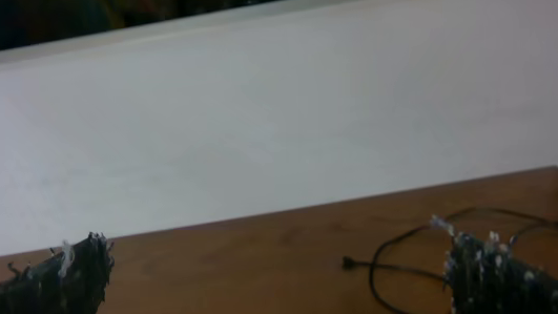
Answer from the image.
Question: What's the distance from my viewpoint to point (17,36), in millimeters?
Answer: approx. 586 millimeters

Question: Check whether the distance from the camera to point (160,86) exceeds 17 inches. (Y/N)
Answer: Y

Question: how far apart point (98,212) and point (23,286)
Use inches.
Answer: approx. 26.0 inches

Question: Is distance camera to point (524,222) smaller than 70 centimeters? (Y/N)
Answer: Y

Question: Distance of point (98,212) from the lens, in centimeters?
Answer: approx. 65.2 centimeters

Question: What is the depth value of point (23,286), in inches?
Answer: approx. 2.7 inches

